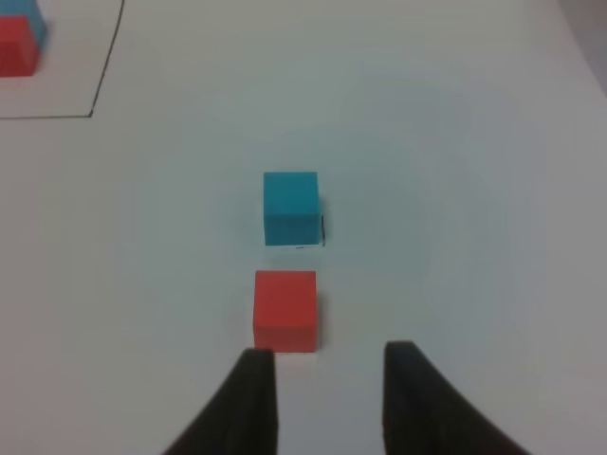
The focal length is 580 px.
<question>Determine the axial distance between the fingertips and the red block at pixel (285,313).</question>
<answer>215 mm</answer>
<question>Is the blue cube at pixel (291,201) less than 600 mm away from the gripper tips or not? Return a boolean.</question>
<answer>True</answer>
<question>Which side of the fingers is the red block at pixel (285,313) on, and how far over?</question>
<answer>Left 8 mm</answer>
